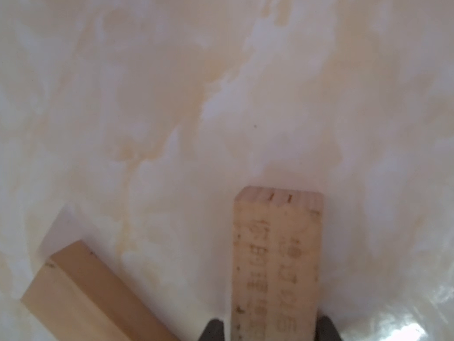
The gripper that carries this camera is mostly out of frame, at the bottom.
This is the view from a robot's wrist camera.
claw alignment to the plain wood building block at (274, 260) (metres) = right: 0.00, up: 0.03
